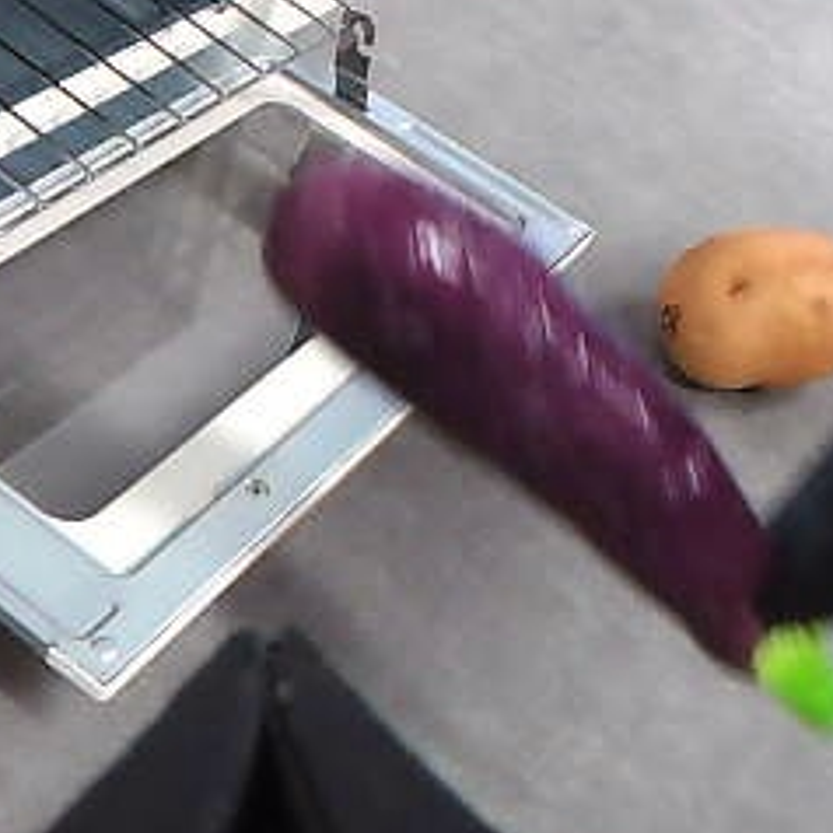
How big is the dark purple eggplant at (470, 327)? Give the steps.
Physical size ≈ 12.6 cm
Edge pixels: (295, 182), (761, 568)
Size in the image = sqrt((761 - 295)^2 + (568 - 182)^2) = 605 px
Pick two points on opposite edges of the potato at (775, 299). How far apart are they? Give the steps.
Physical size ≈ 6.0 cm
Edge pixels: (775, 229), (775, 386)
Size in the image = 386 - 229 = 157 px
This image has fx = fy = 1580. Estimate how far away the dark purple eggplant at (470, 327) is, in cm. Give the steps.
Distance from the camera = focal length * physical size / size in the image = 1580 * 12.6 / 605 = 32.9 cm
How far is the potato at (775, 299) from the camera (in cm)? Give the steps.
Distance from the camera = focal length * physical size / size in the image = 1580 * 6.0 / 157 = 60.4 cm
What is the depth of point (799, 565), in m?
0.328
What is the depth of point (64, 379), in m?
0.534
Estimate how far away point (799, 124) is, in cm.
78.7
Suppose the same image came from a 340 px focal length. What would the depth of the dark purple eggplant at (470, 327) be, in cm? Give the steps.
Distance from the camera = focal length * physical size / size in the image = 340 * 12.6 / 605 = 7.1 cm
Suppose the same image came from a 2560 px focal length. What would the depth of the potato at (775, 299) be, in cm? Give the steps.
Distance from the camera = focal length * physical size / size in the image = 2560 * 6.0 / 157 = 97.8 cm
